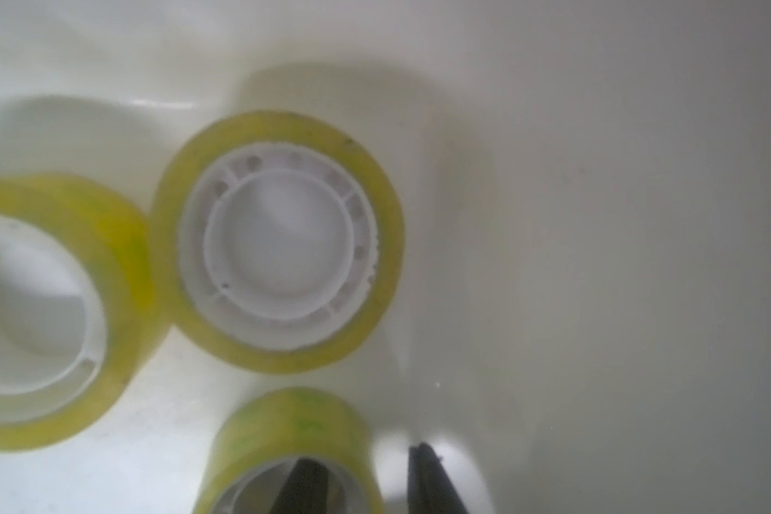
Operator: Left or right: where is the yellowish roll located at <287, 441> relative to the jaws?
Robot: The yellowish roll located at <287, 441>? left.
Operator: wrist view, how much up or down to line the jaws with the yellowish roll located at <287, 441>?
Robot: Around 1.9 cm up, I think.
